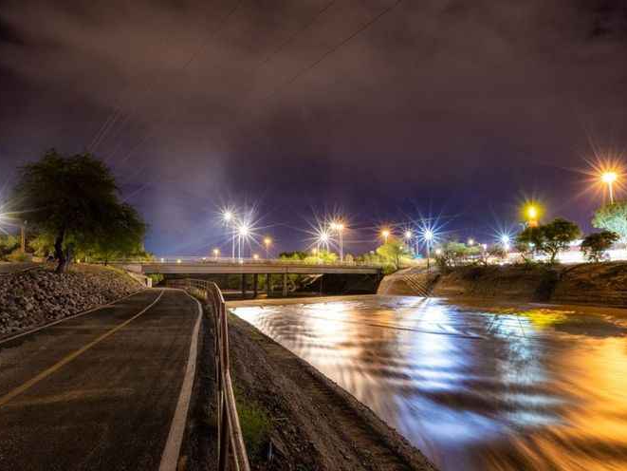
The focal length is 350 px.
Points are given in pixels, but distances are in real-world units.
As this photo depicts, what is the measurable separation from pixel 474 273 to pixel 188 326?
48.7 m

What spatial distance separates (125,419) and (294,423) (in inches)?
110

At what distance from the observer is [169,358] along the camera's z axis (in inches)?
343

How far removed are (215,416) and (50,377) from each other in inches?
155

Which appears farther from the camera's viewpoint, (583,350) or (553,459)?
(583,350)

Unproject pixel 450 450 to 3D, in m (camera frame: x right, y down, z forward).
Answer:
(2.76, 4.38, 7.31)

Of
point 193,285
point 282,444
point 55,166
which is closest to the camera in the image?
point 282,444

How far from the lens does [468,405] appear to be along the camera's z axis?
966 cm

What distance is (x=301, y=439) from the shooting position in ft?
18.8

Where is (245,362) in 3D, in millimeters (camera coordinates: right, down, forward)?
(-1978, 3649, 10028)

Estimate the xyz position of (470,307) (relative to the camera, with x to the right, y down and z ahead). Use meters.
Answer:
(16.13, 7.42, 37.11)

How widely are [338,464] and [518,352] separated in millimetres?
13534

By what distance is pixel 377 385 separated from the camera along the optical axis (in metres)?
11.4

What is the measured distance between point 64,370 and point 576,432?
36.8 feet

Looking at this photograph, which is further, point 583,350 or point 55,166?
point 55,166

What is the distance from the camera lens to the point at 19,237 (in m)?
66.3

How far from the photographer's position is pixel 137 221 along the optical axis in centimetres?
2991

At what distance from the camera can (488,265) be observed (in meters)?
53.8

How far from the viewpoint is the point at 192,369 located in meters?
7.83

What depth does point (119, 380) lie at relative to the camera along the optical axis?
6.81m

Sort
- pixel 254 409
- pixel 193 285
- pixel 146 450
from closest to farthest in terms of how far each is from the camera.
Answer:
pixel 146 450 → pixel 254 409 → pixel 193 285

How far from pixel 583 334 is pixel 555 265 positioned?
28.7 metres

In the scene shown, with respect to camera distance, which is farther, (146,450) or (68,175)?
(68,175)
